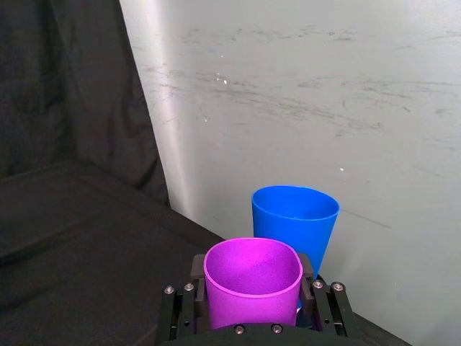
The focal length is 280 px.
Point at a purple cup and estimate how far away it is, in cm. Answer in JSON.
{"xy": [253, 274], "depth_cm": 17.0}
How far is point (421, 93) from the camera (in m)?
0.426
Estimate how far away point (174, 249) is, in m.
0.432
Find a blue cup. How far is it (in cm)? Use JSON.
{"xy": [306, 223], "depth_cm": 19.1}
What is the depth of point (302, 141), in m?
0.604
